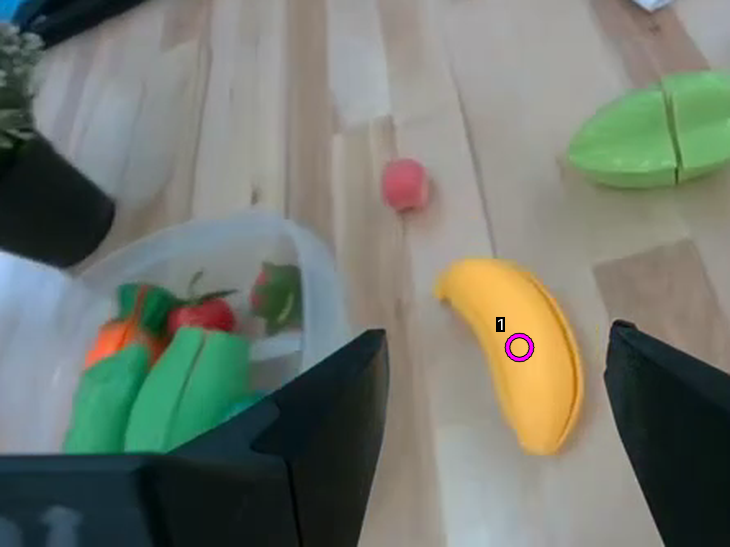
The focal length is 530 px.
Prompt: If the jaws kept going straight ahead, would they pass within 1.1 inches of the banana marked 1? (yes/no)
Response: no

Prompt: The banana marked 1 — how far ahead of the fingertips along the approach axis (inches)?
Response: roughly 3.5 inches

